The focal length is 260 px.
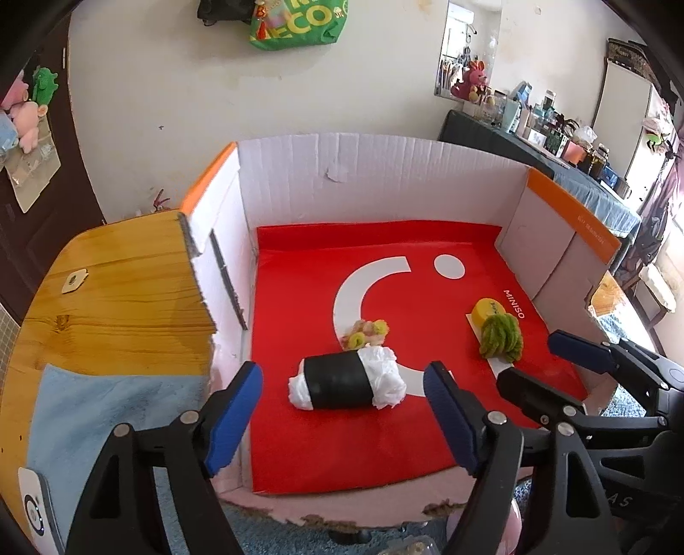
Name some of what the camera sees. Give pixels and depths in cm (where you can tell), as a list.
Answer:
- yellow disc (487,310): 19.2 cm
- wooden table (120,290)
- open cardboard box (364,179): 20.5 cm
- green fuzzy knot (502,340): 16.1 cm
- red MINISO sheet (385,436): 13.7 cm

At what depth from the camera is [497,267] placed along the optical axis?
246mm

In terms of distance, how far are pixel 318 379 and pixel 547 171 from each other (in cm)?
85.1

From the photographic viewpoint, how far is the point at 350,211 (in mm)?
224

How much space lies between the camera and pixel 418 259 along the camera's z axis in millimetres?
245

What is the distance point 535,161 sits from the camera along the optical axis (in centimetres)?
57.6

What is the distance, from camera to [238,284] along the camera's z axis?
0.17m

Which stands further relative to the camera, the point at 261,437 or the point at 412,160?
the point at 412,160

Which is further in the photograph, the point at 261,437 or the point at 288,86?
the point at 288,86

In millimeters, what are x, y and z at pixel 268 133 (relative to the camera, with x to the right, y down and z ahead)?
(-326, -713, 958)

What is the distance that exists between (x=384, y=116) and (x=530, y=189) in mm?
1045

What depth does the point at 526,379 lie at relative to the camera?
0.334 feet

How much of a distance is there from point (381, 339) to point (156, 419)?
167mm

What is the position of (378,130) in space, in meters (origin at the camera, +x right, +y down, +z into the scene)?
(0.164, -0.762, 1.030)

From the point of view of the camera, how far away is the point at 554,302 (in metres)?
0.19

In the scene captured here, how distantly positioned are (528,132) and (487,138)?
0.31m

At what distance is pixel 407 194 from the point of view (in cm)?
22.0

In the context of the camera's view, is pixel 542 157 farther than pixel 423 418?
Yes
